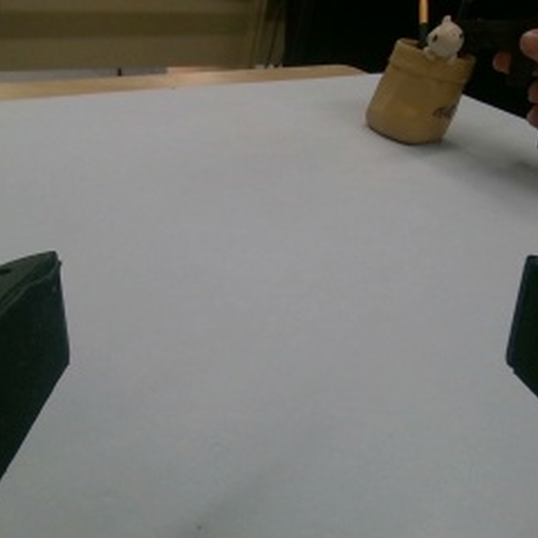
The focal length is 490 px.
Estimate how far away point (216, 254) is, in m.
0.258
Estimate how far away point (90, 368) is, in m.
0.184
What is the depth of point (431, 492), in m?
0.167
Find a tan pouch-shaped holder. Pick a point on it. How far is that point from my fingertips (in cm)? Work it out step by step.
Where the fingertips would meet: at (280, 277), depth ≈ 11.2 cm
Tan pouch-shaped holder: at (418, 95), depth ≈ 42.5 cm
Forward = object depth − fingertip depth = 42.5 − 11.2 = 31.3 cm
Right of the fingertips ≈ 14.9 cm
Down from the fingertips ≈ -15.4 cm
Total distance = √(forward² + right² + down²) = √(31.3² + 14.9² + (-15.4)²) = 37.9 cm
